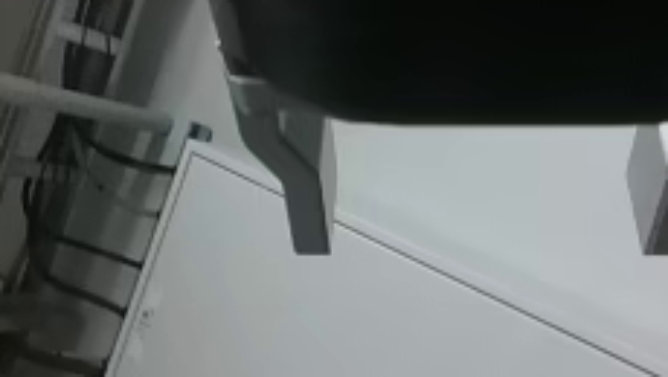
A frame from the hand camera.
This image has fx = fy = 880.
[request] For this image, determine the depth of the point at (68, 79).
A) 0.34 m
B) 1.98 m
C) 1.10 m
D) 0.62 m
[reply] B
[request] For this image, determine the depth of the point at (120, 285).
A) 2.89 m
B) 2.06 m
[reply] B
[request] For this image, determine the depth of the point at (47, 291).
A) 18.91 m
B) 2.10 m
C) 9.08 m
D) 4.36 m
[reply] B
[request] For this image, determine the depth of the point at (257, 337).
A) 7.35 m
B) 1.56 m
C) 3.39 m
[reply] B
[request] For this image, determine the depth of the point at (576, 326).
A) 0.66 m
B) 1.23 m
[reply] B
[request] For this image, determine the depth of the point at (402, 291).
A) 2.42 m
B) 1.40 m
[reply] B
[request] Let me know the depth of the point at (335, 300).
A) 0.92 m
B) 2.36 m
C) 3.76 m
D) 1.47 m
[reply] D
